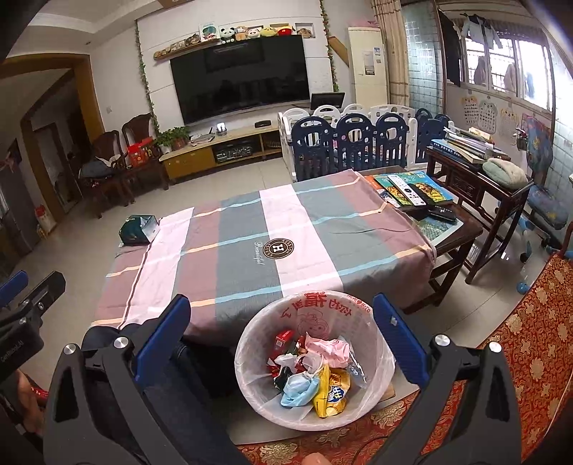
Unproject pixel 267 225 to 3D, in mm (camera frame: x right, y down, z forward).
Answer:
(-49, -21, 676)

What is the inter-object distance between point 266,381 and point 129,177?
2.83 m

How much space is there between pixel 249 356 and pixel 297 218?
0.43 meters

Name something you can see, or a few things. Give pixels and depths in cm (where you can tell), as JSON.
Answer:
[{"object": "white bin", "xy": [372, 390], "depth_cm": 26.3}, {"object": "patterned red sofa cover", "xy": [537, 340]}, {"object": "dark side table", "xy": [476, 179]}]

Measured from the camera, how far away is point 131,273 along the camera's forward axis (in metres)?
0.57

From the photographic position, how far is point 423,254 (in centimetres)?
48.1

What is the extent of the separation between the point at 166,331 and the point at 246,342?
12.79 inches

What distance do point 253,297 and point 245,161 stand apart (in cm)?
245.2

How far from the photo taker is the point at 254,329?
393 mm

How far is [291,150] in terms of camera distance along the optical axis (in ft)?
5.69

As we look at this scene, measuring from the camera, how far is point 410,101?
7.565 feet

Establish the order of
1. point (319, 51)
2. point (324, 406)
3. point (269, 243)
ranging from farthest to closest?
point (319, 51) > point (269, 243) > point (324, 406)

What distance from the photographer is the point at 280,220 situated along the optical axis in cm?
68.6

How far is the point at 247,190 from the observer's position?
6.590ft

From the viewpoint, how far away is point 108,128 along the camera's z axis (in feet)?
6.95

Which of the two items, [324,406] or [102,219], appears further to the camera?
[102,219]

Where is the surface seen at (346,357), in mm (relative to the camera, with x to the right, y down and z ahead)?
(120, 238, 359)

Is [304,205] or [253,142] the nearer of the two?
[304,205]
